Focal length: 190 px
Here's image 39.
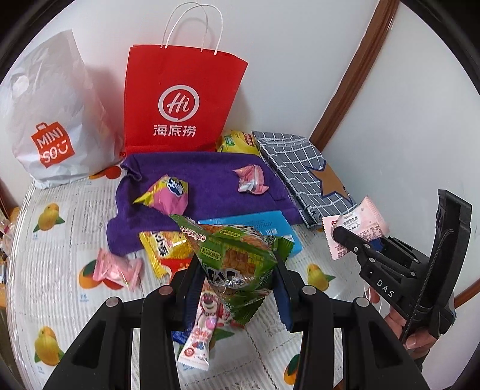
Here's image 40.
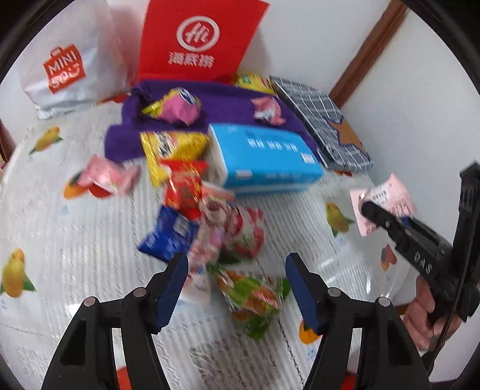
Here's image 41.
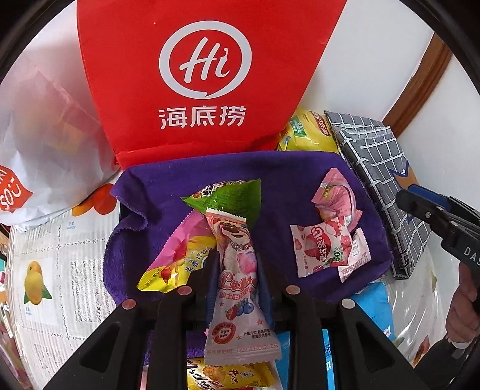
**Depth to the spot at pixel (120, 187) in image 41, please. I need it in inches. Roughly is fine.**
7

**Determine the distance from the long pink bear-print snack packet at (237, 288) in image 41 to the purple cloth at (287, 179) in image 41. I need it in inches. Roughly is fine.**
8

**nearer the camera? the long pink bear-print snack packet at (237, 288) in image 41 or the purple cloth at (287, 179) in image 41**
long pink bear-print snack packet

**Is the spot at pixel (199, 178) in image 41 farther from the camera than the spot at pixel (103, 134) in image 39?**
Nope

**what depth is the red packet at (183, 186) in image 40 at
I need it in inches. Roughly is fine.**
7

